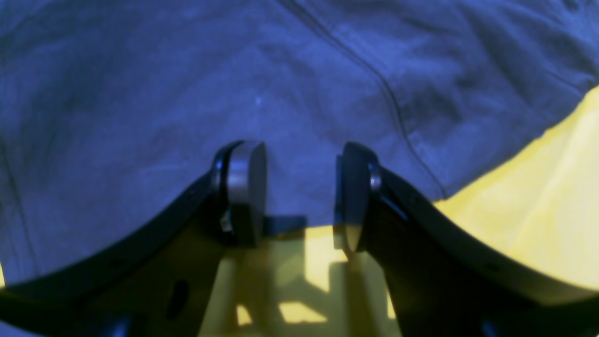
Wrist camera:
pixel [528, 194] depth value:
15.2 centimetres
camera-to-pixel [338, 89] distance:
12.9 centimetres
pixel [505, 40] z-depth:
13.5 centimetres
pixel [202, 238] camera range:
7.7 centimetres
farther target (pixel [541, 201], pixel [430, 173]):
Pixel [541, 201]
